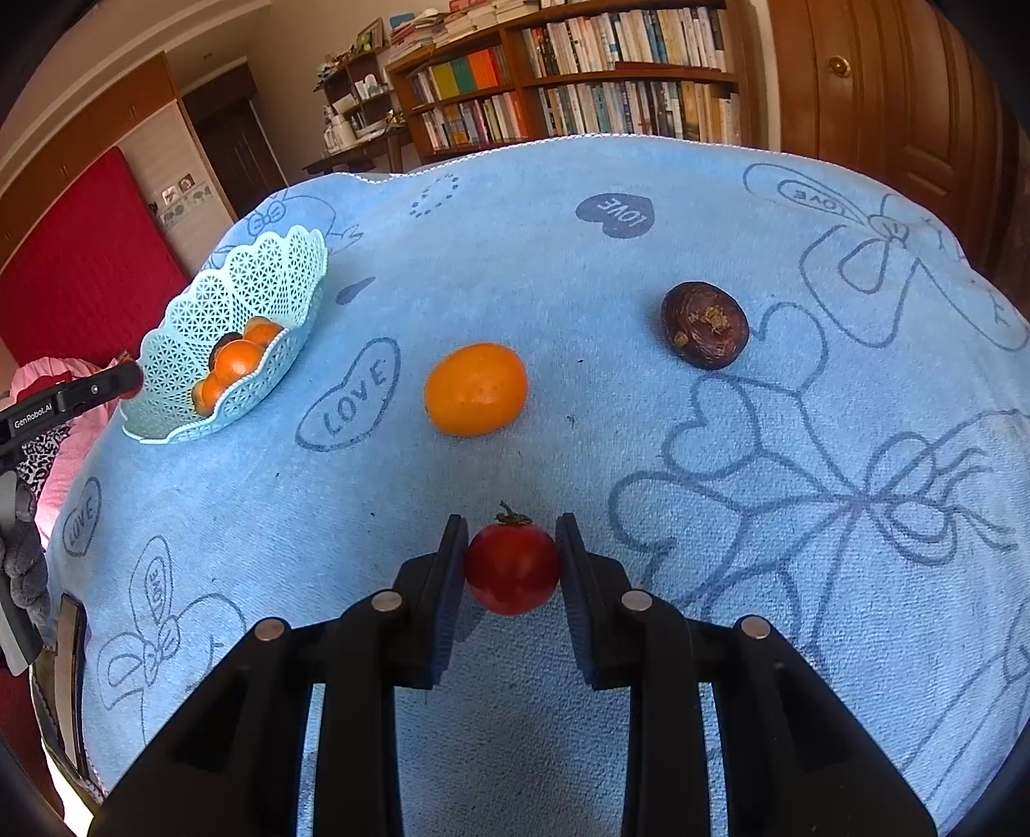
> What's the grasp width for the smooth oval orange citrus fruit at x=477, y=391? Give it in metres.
around 0.044 meters
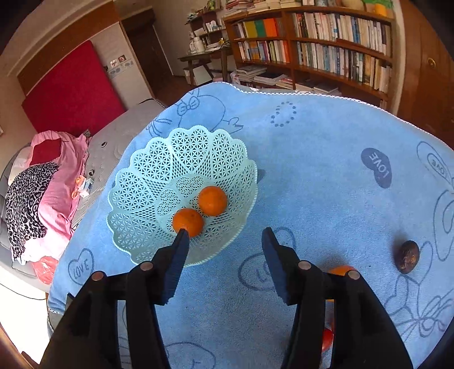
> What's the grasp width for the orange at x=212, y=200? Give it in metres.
around 0.038 meters
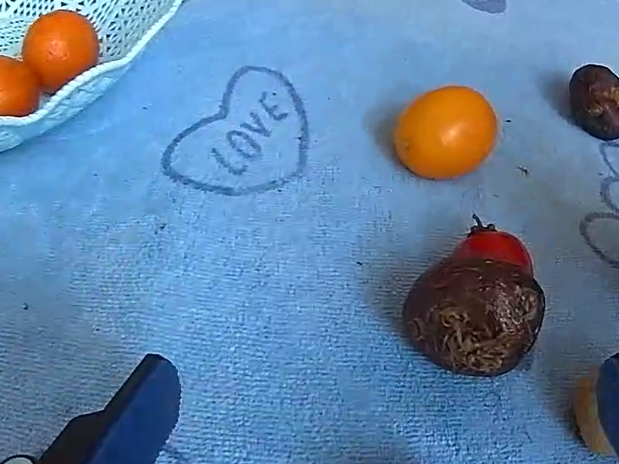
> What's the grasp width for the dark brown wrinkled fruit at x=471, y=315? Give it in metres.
around 0.040 meters
